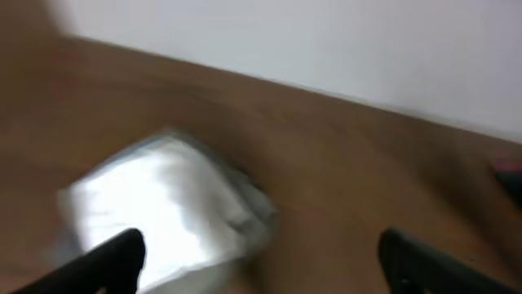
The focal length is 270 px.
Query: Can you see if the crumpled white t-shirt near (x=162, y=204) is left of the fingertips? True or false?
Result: True.
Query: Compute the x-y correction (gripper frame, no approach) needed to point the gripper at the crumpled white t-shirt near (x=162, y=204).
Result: Left 0.153 m / down 0.185 m.
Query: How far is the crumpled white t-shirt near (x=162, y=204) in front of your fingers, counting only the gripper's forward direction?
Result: 0.255 m.
